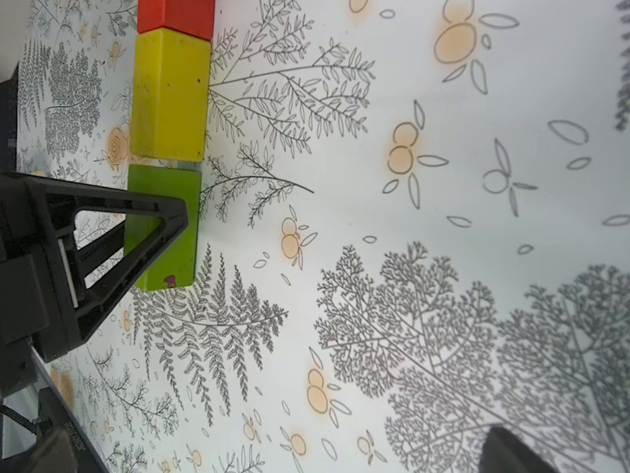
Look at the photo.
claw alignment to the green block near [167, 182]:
Left: 56 millimetres and up: 2 millimetres
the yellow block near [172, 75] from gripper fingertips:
171 millimetres
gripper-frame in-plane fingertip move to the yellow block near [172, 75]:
Left: 52 millimetres and up: 51 millimetres
